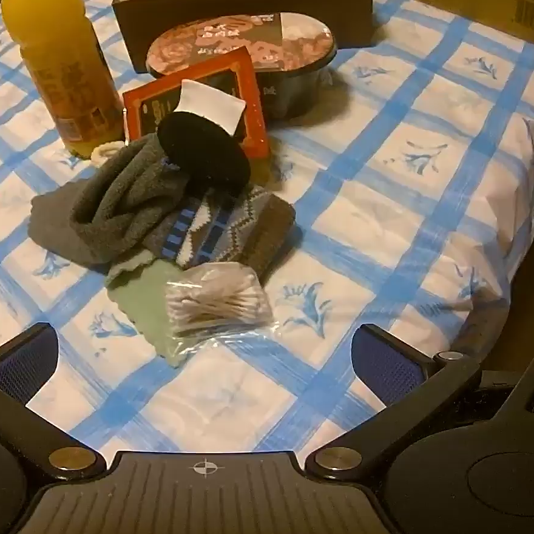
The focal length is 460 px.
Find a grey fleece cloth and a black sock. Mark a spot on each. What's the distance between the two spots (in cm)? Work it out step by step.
Grey fleece cloth: at (115, 206), depth ≈ 39.1 cm
Black sock: at (203, 152), depth ≈ 37.6 cm
Gap in the image plane ≈ 8.9 cm
Depth gap = 39.1 − 37.6 = 1.5 cm
Straight-line distance = √(gap in the image plane² + depth gap²) = √(8.9² + 1.5²) = 9.0 cm
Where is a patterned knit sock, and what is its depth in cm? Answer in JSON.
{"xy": [224, 224], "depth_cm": 38.4}
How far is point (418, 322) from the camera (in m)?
0.331
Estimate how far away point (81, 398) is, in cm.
34.9
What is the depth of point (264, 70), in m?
0.440
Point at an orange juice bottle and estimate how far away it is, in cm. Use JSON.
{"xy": [57, 42], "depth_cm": 42.9}
